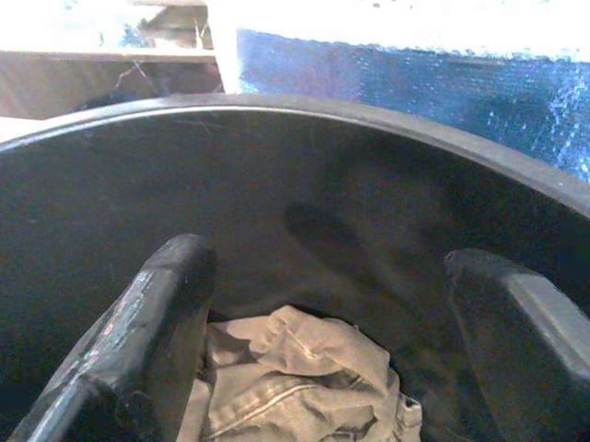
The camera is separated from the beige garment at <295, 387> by 8 in.
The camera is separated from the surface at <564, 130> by 9 in.
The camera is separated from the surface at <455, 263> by 4 in.
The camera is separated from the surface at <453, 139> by 5 in.
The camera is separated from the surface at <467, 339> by 4 in.
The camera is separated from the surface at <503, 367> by 3 in.
